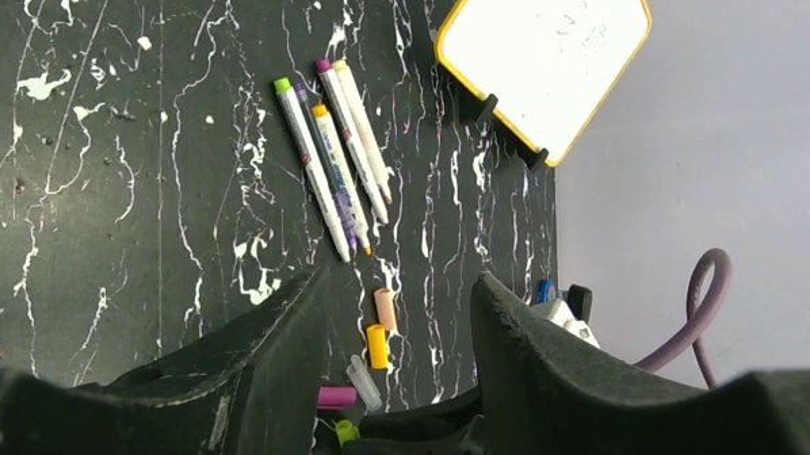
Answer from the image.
How much farther forward along the approach axis is the white pen seen at column 286, row 95 than the fingertips?
A. 2.4 inches B. 7.1 inches C. 4.1 inches
Answer: B
The gripper needs to line up with the white pen seen at column 286, row 95; what side-to-side move does that take?
A. left by 2.8 inches B. right by 2.8 inches
Answer: A
